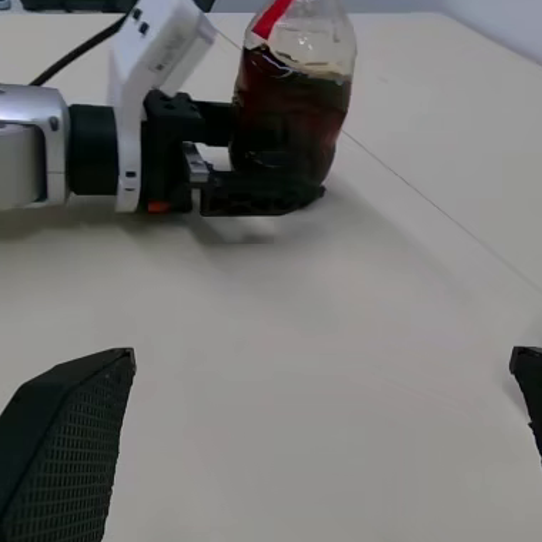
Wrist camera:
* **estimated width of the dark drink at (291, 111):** 6 cm
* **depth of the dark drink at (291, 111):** 32 cm
